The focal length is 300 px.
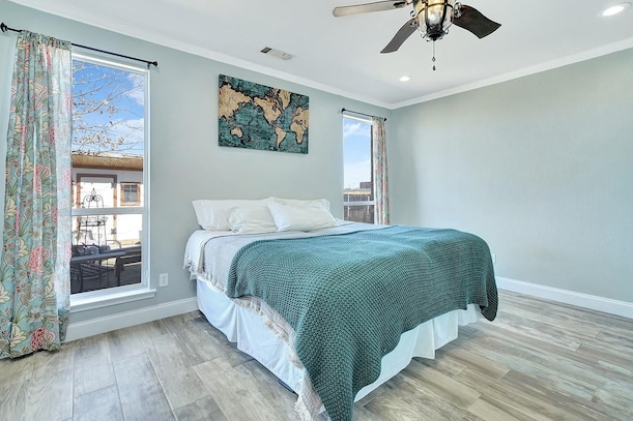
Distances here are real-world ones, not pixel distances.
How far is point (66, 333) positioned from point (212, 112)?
2.30 metres

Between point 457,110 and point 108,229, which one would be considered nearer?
point 108,229

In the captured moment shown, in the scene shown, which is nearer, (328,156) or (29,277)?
(29,277)

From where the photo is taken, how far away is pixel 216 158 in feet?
10.3

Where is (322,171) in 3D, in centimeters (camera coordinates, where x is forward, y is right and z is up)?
(410, 8, 54)

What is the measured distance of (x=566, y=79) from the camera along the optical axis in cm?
329

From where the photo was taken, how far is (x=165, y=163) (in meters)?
2.82

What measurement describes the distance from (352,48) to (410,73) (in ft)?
3.44

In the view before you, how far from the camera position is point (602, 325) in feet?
9.03

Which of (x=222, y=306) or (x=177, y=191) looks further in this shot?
(x=177, y=191)

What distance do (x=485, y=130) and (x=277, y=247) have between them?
338 cm

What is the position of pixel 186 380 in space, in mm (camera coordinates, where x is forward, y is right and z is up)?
(1864, -809, -1058)

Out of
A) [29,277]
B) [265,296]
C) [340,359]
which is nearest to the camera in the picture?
[340,359]

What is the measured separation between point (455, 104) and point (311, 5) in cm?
275

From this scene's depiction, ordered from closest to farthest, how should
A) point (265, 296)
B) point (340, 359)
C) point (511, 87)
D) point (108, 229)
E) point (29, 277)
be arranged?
1. point (340, 359)
2. point (265, 296)
3. point (29, 277)
4. point (108, 229)
5. point (511, 87)

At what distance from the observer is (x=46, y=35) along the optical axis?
2.22 m

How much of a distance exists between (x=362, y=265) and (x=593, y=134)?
10.5 feet

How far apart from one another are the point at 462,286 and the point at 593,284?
203cm

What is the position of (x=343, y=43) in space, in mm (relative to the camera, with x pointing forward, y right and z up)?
(2901, 256, 1611)

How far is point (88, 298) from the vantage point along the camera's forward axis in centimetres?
250

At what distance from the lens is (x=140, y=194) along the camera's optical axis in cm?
279

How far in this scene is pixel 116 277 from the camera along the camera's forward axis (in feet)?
8.89

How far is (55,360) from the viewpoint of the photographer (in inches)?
81.1
